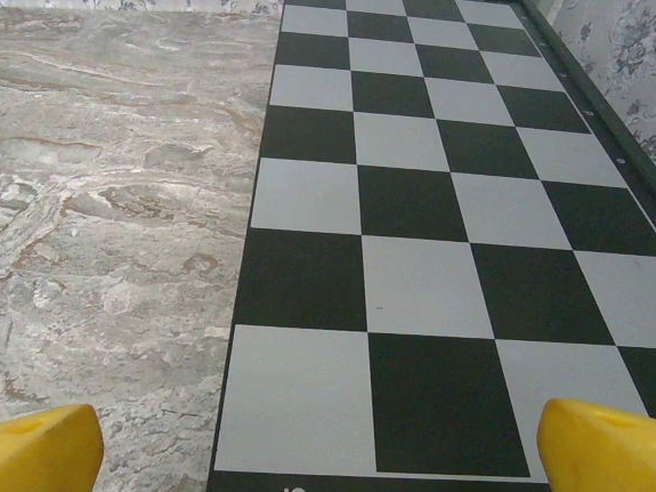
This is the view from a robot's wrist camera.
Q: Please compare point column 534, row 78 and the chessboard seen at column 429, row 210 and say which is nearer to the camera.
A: The chessboard seen at column 429, row 210.
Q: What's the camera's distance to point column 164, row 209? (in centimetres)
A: About 21.5 centimetres.
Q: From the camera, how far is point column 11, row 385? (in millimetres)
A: About 152 millimetres.
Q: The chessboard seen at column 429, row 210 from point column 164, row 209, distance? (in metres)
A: About 0.126 metres.
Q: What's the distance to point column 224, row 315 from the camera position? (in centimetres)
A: About 18.0 centimetres.
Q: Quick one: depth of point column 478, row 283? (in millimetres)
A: About 152 millimetres.
